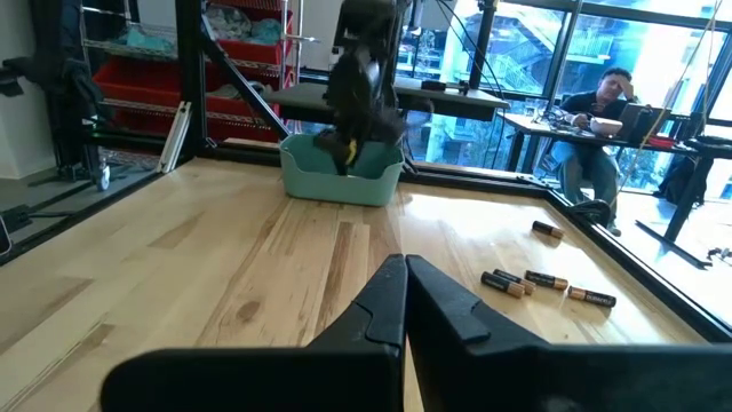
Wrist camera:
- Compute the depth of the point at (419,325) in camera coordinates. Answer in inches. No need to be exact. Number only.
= 3
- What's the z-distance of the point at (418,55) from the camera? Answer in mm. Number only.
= 3424
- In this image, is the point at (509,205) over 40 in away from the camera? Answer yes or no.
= no
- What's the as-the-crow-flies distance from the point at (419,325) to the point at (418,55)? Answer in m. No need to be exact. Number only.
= 3.65
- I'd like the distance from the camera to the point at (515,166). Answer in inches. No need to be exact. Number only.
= 103
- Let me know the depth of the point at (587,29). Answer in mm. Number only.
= 3386
